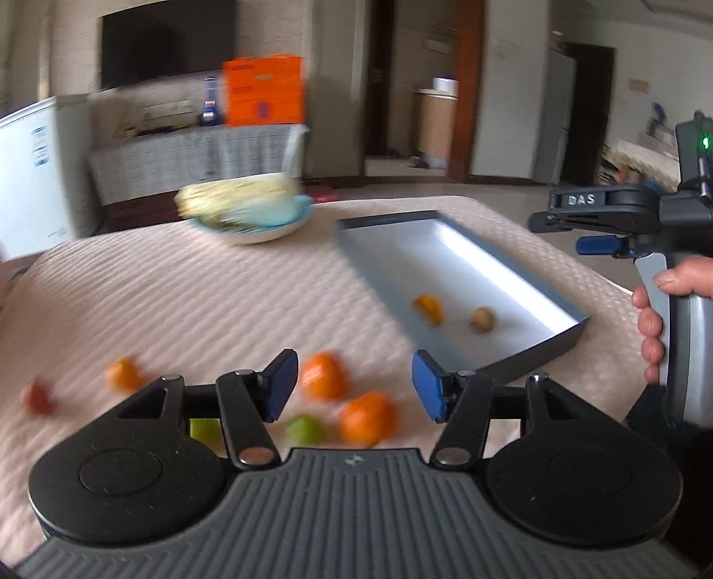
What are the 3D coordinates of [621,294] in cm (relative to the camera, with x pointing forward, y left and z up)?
(38.8, -40.6, -2.4)

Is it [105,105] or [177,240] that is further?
[105,105]

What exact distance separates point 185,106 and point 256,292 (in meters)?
1.96

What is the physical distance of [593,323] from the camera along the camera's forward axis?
1.089ft

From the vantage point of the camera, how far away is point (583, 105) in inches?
112.12

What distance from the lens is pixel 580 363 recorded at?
273 millimetres

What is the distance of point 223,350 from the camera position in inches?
11.30

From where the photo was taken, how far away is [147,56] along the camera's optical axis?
1.36m

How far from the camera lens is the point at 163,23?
1280 mm

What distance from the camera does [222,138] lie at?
5.011 ft

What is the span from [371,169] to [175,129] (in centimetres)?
173.7

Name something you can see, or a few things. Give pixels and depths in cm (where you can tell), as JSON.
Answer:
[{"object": "cabbage", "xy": [243, 209], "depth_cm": 47.7}, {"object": "small brown fruit", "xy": [483, 319], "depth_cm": 31.3}, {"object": "white fridge", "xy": [31, 177]}, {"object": "grey tray", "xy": [534, 351], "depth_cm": 25.0}]

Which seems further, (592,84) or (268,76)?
(592,84)

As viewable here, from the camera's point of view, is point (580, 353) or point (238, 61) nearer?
point (580, 353)

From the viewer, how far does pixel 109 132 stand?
155.4cm

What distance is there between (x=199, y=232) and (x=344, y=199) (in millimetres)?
1702

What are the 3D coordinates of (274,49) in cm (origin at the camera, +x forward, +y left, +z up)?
(169.8, 51.2, 145.9)

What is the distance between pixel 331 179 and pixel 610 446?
7.637 feet
